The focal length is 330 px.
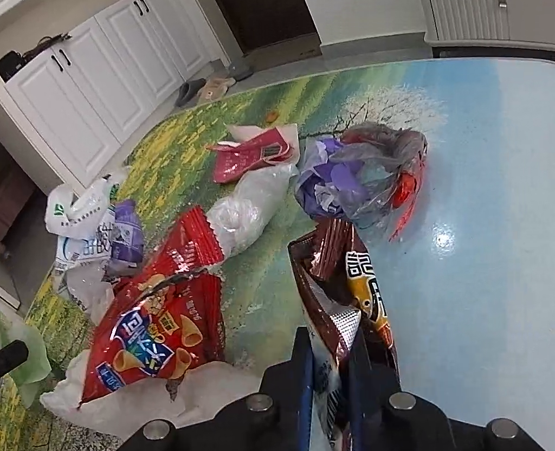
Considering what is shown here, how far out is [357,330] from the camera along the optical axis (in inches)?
3.87

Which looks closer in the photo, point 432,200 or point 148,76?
point 432,200

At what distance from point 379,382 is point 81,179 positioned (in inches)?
80.04

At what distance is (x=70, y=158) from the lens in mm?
1626

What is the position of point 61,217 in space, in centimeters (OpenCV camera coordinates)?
(-15.8, -0.9, 20.6)

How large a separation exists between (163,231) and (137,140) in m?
1.984

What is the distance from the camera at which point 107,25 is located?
1651 mm

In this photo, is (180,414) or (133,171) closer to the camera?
(180,414)

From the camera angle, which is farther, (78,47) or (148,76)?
(148,76)

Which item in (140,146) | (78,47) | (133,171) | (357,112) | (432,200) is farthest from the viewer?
(78,47)

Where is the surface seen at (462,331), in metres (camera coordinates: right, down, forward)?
(0.081, 0.047, 0.126)

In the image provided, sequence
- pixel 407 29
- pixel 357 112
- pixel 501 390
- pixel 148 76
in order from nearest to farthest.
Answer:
pixel 501 390 → pixel 357 112 → pixel 407 29 → pixel 148 76

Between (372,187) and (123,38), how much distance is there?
2280 millimetres

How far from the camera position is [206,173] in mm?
320

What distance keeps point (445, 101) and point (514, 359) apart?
21.1cm

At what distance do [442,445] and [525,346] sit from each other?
0.298ft

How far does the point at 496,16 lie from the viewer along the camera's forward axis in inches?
33.15

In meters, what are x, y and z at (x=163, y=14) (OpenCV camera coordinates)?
(-0.883, -1.532, 1.977)

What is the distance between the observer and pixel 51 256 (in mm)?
1679

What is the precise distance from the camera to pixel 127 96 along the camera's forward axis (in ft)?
6.192

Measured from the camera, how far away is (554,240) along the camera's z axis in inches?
5.03

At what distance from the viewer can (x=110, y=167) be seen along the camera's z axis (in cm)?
186.3

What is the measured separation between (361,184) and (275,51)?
234.6 cm
